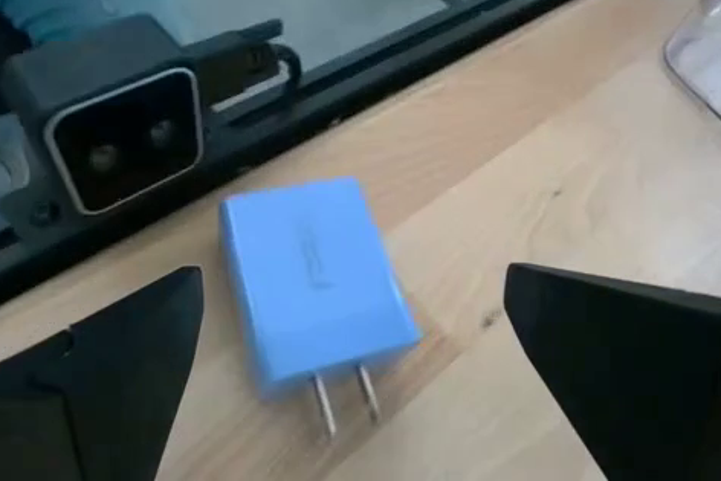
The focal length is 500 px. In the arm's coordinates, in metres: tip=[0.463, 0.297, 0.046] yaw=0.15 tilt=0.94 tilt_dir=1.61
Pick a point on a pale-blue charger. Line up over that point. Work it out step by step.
Pale-blue charger: pixel (316, 278)
Spot straight below the gripper: (337, 330)
Error right in the picture ≈ -0.005 m
Error up in the picture ≈ 0.015 m
Picture right, in the arm's axes = (cos(yaw), sin(yaw)) = (cos(0.15), sin(0.15)) = (0.989, 0.149)
Picture up, in the arm's axes = (-sin(yaw), cos(yaw)) = (-0.149, 0.989)
Move = error right * picture right + error up * picture up = -0.005 * (0.989, 0.149) + 0.015 * (-0.149, 0.989) = (-0.007, 0.014) m
New position = tip + move = (0.463, 0.297) + (-0.007, 0.014) = (0.456, 0.311) m
Length of the move = sqrt((-0.007)^2 + 0.014^2) = 0.016 m
Lined up to begin with (within 0.02 m)? 0.016 < 0.02, so yes
